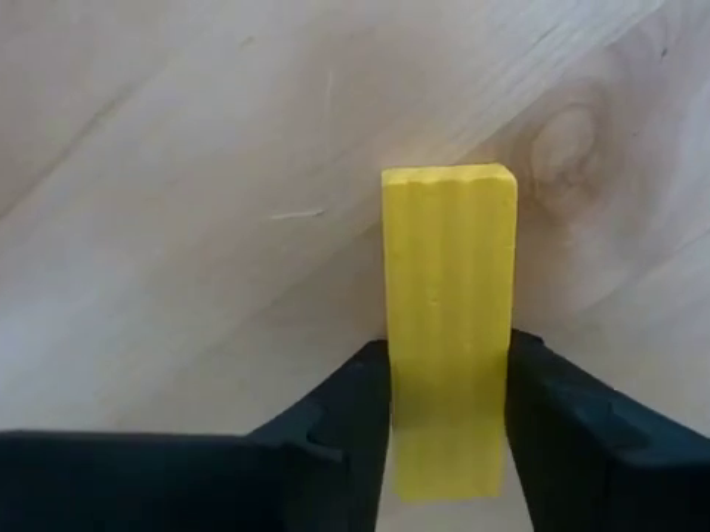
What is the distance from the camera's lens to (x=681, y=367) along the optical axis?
0.360 feet

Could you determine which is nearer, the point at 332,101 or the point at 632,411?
the point at 632,411

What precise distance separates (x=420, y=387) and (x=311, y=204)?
1.68 inches

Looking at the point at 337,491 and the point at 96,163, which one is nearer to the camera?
the point at 337,491

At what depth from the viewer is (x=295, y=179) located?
9.4 centimetres

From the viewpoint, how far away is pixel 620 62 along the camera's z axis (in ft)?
0.282

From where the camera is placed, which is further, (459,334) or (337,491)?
(459,334)

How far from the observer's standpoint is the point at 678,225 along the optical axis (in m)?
0.097

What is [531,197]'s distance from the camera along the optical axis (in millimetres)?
95

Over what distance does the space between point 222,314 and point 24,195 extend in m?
0.044

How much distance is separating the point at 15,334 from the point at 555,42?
125 mm

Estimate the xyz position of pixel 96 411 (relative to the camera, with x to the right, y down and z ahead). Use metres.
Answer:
(-0.060, 0.034, 0.114)

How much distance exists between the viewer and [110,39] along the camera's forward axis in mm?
86

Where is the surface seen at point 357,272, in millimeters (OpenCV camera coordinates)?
(1, 1, 101)

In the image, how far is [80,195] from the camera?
9.6 centimetres

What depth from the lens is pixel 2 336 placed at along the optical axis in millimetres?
107

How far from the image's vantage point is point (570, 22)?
3.30 inches

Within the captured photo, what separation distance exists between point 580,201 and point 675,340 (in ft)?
0.144

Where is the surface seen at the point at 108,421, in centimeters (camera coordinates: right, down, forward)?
(-5.8, 3.7, 11.5)

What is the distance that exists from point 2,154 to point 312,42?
0.204ft

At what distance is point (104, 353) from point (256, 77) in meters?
0.069
